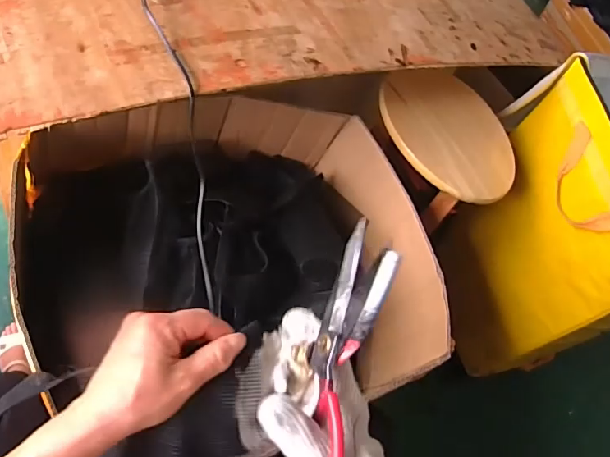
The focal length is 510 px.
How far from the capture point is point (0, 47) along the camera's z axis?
1.504 ft

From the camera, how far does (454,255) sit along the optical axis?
1.17m

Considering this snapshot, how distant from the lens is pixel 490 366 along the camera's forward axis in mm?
1215

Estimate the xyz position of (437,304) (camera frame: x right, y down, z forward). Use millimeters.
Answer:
(189, 98, 684)

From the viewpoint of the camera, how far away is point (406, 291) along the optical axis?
0.76 metres

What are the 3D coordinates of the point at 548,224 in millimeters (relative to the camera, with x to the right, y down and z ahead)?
(511, -23, 957)

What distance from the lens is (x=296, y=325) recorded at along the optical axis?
1.199 feet

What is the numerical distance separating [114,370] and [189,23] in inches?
16.98

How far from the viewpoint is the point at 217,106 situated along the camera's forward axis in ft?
2.44

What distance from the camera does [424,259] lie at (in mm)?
716

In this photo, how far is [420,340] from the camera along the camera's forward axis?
2.337 feet

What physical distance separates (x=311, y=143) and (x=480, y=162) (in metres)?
0.31

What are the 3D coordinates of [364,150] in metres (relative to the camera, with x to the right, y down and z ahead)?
(0.097, -0.120, 0.788)

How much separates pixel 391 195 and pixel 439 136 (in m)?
0.17

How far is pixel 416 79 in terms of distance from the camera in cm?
88.8
